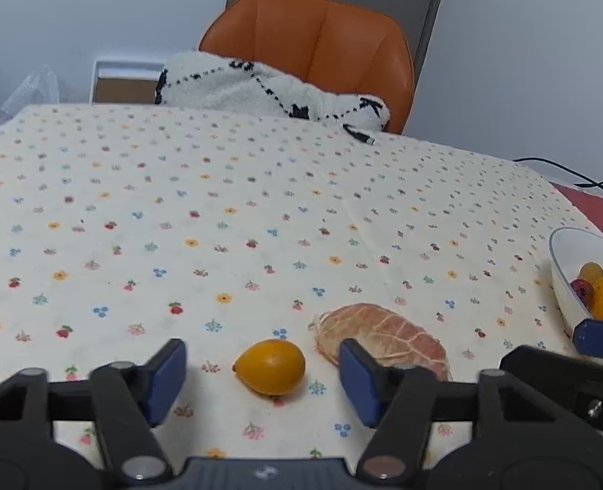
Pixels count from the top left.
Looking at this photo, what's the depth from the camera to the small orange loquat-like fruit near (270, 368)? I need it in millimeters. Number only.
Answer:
159
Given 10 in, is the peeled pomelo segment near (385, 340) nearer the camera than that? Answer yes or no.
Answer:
Yes
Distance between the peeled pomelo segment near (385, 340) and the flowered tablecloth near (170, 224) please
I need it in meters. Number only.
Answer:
0.148
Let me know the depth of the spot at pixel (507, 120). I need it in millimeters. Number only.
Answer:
1193
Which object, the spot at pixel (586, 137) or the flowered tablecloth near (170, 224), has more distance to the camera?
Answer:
spot at pixel (586, 137)
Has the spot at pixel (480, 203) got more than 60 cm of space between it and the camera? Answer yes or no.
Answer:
No
